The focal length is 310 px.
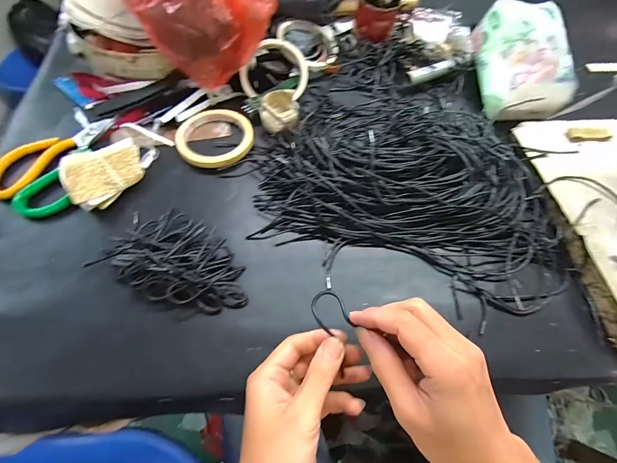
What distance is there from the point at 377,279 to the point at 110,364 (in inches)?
10.52

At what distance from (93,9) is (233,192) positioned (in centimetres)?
29.4

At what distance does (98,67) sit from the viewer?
1.351ft

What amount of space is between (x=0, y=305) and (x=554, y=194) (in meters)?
0.595

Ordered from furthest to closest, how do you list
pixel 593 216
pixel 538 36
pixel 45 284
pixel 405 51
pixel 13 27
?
1. pixel 13 27
2. pixel 405 51
3. pixel 538 36
4. pixel 593 216
5. pixel 45 284

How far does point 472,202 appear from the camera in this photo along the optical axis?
34.4cm

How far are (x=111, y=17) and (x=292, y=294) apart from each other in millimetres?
416

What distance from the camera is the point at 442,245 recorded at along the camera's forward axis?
1.138 feet

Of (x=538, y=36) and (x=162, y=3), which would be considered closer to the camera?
(x=162, y=3)

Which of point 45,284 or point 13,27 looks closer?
point 45,284

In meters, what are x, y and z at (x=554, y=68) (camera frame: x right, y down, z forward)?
(0.305, -0.202, 0.381)

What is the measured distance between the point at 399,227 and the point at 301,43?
13.07 inches

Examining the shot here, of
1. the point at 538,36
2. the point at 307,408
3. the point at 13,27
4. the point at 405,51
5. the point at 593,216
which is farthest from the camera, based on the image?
the point at 13,27

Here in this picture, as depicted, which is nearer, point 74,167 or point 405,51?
point 74,167

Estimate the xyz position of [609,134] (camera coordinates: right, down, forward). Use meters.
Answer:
(0.389, -0.124, 0.397)

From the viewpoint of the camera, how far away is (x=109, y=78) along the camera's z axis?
0.417m

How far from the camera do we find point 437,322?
0.674 ft

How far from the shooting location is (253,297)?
12.26 inches

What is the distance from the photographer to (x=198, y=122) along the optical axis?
403 mm

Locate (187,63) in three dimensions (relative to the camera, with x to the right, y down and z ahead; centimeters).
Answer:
(-15.1, -20.9, 38.3)

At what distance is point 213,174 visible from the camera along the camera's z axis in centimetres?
38.2

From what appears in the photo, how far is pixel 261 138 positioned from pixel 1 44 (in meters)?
1.502

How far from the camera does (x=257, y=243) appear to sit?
1.134 ft
